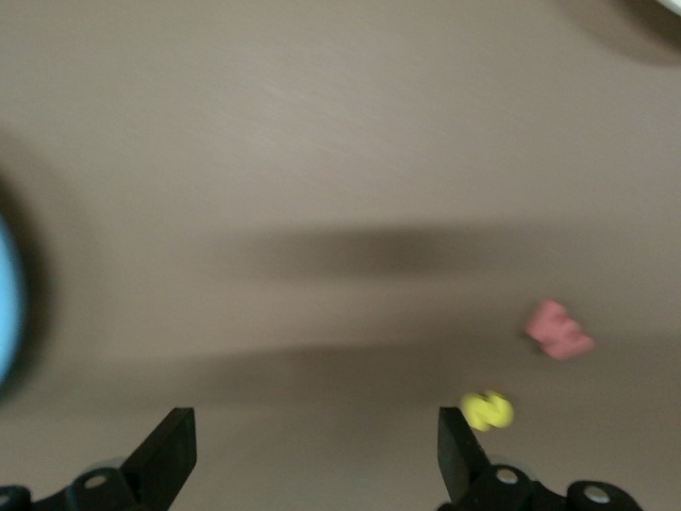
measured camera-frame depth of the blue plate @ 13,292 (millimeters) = 220
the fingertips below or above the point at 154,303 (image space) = below
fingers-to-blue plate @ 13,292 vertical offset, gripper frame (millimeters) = 40 up
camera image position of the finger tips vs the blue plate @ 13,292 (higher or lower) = lower
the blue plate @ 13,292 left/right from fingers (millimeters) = 168 to the left
